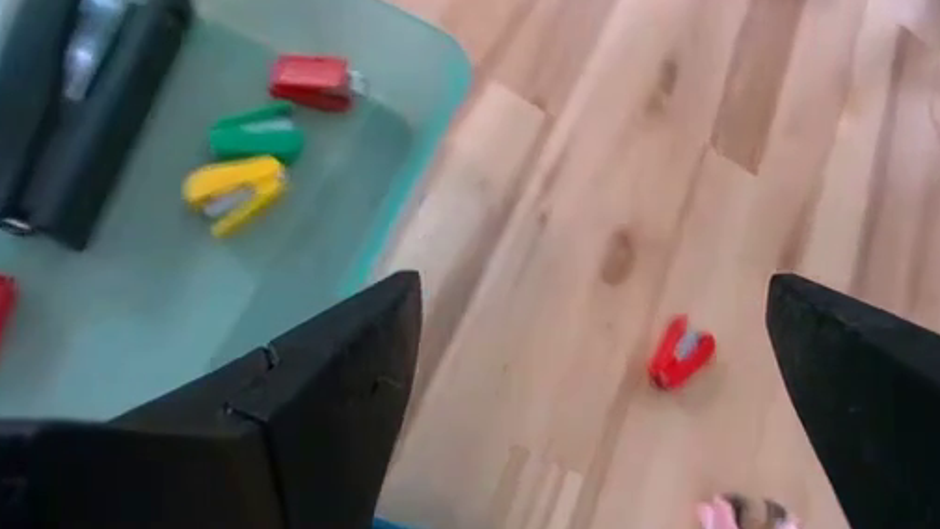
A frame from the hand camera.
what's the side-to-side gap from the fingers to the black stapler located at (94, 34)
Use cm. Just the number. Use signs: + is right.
-19.7
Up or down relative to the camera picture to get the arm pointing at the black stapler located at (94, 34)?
up
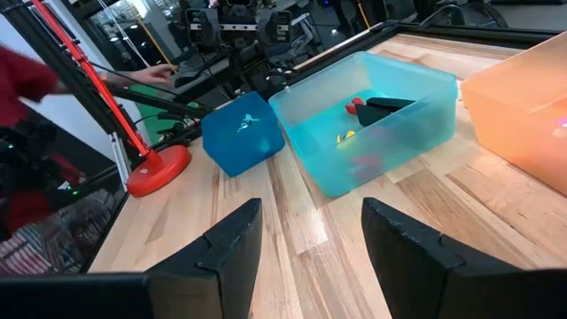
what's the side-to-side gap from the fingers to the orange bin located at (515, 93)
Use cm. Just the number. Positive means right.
22.6
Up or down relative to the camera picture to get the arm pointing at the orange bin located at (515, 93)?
up
